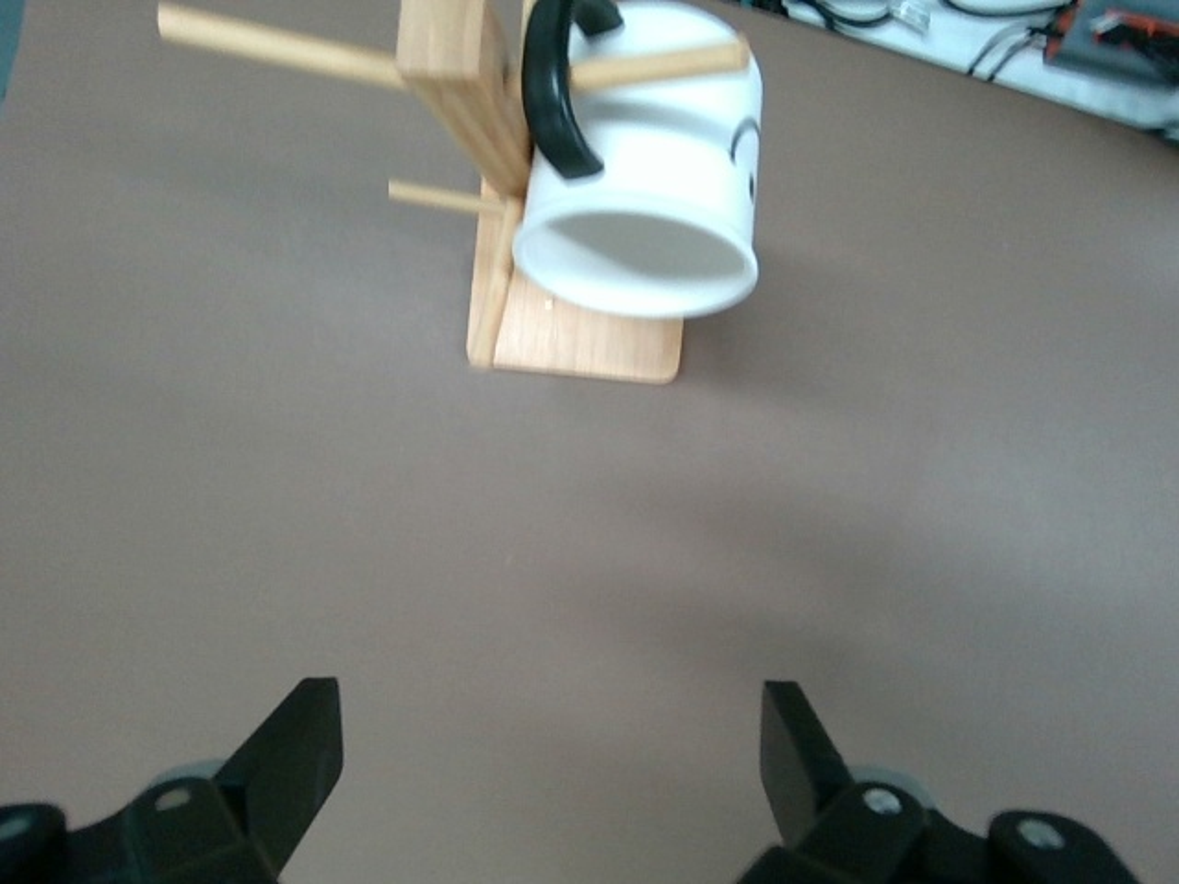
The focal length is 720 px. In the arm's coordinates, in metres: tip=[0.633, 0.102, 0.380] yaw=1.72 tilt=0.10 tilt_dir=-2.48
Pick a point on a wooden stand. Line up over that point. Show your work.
Wooden stand: pixel (452, 59)
Going straight down, the gripper lands at: (607, 529)
Error right in the picture ≈ -0.031 m
Error up in the picture ≈ 0.176 m
Picture right, in the arm's axes = (cos(yaw), sin(yaw)) = (cos(1.72), sin(1.72)) = (-0.149, 0.989)
Picture up, in the arm's axes = (-sin(yaw), cos(yaw)) = (-0.989, -0.149)
Move = error right * picture right + error up * picture up = -0.031 * (-0.149, 0.989) + 0.176 * (-0.989, -0.149) = (-0.169, -0.057) m
New position = tip + move = (0.633, 0.102) + (-0.169, -0.057) = (0.464, 0.045) m
Length of the move = sqrt((-0.169)^2 + (-0.057)^2) = 0.178 m
Lined up before moving (within 0.02 m)? 0.178 >= 0.02, so no
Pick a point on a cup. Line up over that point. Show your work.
Cup: pixel (636, 229)
Going straight down, the gripper lands at: (607, 529)
Error right in the picture ≈ 0.022 m
Error up in the picture ≈ 0.147 m
Picture right, in the arm's axes = (cos(yaw), sin(yaw)) = (cos(1.72), sin(1.72)) = (-0.149, 0.989)
Picture up, in the arm's axes = (-sin(yaw), cos(yaw)) = (-0.989, -0.149)
Move = error right * picture right + error up * picture up = 0.022 * (-0.149, 0.989) + 0.147 * (-0.989, -0.149) = (-0.149, 0.000) m
New position = tip + move = (0.633, 0.102) + (-0.149, 0.000) = (0.484, 0.102) m
Length of the move = sqrt((-0.149)^2 + 0.000^2) = 0.149 m
Lined up before moving (within 0.02 m)? 0.149 >= 0.02, so no
